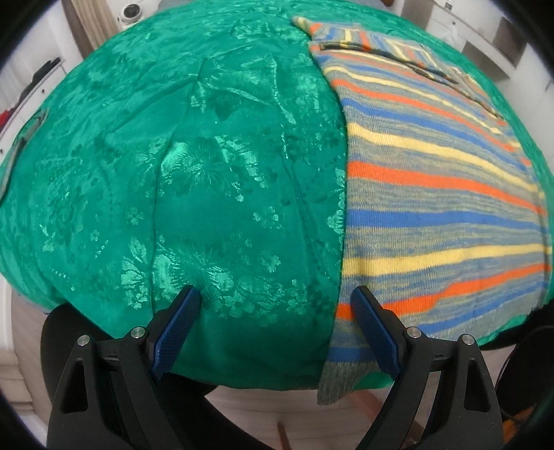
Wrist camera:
Query: Between point (403, 90) and the green bedspread near (207, 172), what's the distance?
Result: about 18.8 cm
Query: I'd like the distance from the camera to point (189, 78).
Result: about 15.2 cm
Query: What's the camera's distance to the green bedspread near (207, 172)?
Result: about 11.8 cm
Query: Please verify whether the lens is less than 6.2 cm from the striped sweater near (432, 193).
Result: nope
